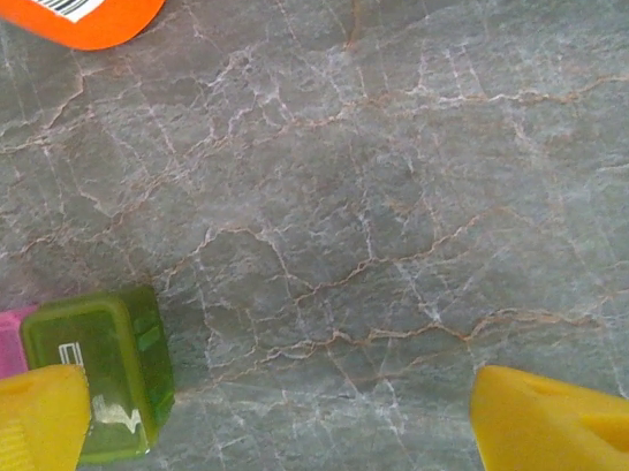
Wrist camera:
How close are the fingertips to the green box seen at (x=103, y=361), distance-wise?
=> 45 mm.
